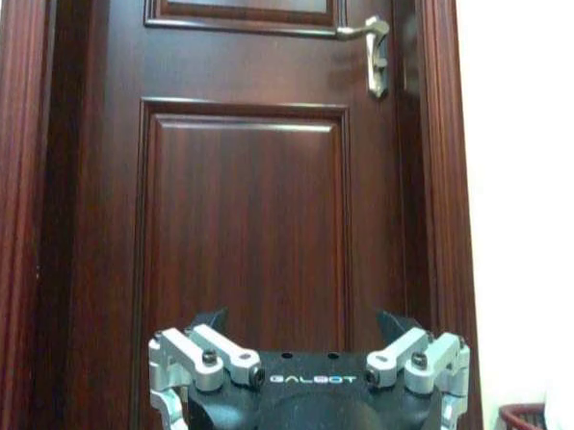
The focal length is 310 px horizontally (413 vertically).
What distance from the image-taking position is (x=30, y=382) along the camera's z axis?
500 millimetres

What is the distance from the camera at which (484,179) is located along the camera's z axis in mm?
621

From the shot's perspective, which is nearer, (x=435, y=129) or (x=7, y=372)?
(x=7, y=372)

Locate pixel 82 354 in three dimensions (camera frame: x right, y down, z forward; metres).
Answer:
(-0.398, 0.204, 0.604)

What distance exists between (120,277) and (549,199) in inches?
34.50

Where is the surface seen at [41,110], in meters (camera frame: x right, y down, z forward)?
(-0.417, -0.134, 0.528)

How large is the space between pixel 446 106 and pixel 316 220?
308mm

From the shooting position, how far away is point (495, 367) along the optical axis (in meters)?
0.59

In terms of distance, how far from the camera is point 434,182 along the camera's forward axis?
1.953 feet

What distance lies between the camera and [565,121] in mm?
650

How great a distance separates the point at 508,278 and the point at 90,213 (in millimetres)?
833

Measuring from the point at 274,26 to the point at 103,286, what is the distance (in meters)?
0.55

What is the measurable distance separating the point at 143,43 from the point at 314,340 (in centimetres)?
59.9

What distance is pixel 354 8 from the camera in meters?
0.73

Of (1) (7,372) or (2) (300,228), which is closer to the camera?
(1) (7,372)

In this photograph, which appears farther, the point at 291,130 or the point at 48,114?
the point at 291,130

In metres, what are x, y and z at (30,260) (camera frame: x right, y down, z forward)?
(-0.415, 0.055, 0.501)

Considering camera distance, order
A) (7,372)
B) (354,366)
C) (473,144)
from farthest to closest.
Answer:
(473,144)
(7,372)
(354,366)

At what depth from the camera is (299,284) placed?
2.186ft

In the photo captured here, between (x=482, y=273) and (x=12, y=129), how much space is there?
2.821ft

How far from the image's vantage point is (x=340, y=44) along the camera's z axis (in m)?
0.72

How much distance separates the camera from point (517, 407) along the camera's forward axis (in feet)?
1.90

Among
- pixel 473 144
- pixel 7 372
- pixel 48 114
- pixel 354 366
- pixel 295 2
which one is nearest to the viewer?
pixel 354 366
